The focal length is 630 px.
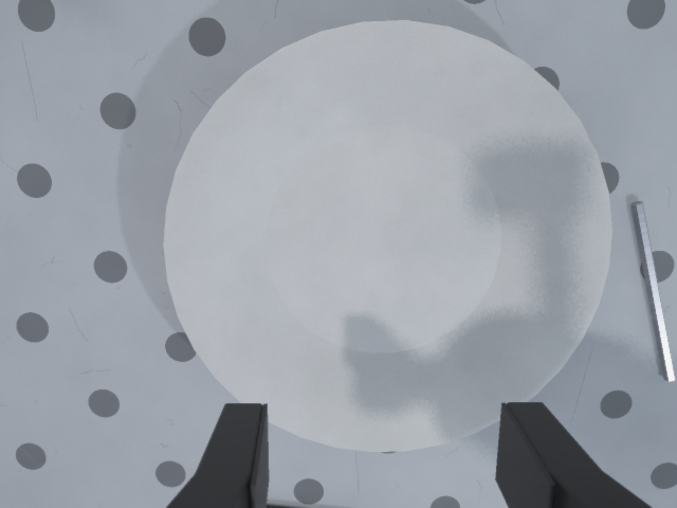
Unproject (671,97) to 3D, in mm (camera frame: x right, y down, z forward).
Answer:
(127, -60, 245)

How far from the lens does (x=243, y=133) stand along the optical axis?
0.232 metres

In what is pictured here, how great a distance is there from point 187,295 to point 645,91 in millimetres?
192

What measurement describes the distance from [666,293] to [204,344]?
0.191 meters

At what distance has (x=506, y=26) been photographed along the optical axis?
238mm

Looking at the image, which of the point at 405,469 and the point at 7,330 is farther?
the point at 405,469

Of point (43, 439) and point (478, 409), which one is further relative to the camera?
point (43, 439)

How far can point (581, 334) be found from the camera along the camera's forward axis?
0.818ft

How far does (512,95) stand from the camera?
228mm

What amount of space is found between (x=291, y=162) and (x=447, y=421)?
0.404 ft

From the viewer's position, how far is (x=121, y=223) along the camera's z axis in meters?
0.256

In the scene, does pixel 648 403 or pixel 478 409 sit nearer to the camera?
pixel 478 409

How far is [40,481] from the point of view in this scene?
0.289 metres

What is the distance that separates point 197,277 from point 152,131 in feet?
0.196

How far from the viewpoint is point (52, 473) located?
288 mm

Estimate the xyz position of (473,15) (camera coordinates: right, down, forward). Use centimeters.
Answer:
(5.0, -8.8, 23.6)

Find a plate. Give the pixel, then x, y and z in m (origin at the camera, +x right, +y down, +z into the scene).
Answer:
[387,235], at (0.020, -0.007, 0.255)

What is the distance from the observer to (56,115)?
9.62 inches
